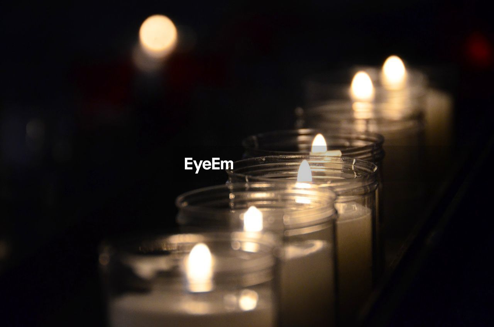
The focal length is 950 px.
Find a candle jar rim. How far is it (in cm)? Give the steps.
Pixel: (175, 251)
Edges: (99, 259), (274, 256)
Size in pixels = sqrt((274 - 99)^2 + (259 - 256)^2) = 175 px
Real size ≈ 5.2 cm
Distance from the camera = focal length * real size / size in pixels = 950 * 5.2 / 175 = 28.2 cm
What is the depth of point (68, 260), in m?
0.38
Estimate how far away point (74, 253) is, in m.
0.38
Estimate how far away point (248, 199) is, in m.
0.33
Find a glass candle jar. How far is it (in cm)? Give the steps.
Pixel: (394, 147)
Edges: (349, 101), (419, 207)
Size in pixels = sqrt((419 - 349)^2 + (207 - 101)^2) = 127 px
Real size ≈ 6.1 cm
Distance from the camera = focal length * real size / size in pixels = 950 * 6.1 / 127 = 45.6 cm
